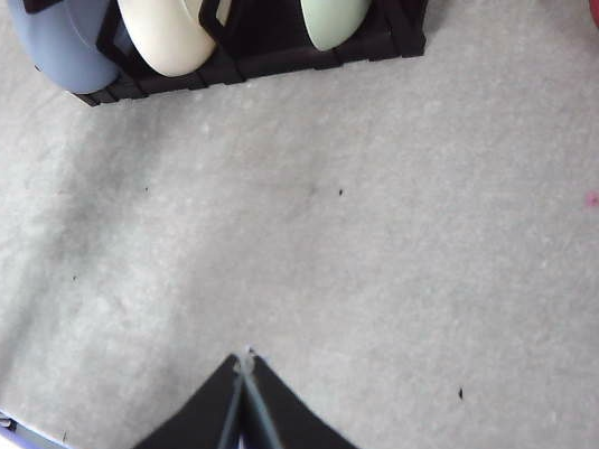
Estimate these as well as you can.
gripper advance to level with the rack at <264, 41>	40 cm
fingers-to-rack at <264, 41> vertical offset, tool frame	10 cm up
